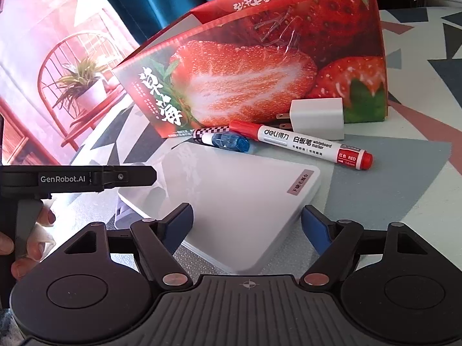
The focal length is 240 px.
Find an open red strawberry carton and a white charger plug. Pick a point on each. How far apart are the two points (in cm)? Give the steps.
Open red strawberry carton: pixel (257, 72), depth ≈ 20.7 cm
White charger plug: pixel (317, 117), depth ≈ 19.6 cm
Offset in the image plane ≈ 6.5 cm
Depth offset = 20.7 − 19.6 = 1.1 cm
Straight-line distance = √(offset in the image plane² + depth offset²) = √(6.5² + 1.1²) = 6.6 cm
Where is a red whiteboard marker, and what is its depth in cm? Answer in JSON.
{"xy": [303, 143], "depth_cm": 19.8}
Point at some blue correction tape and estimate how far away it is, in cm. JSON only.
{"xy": [230, 142], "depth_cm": 23.9}
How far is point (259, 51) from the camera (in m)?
0.191
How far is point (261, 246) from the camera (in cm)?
12.6
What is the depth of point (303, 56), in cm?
18.1
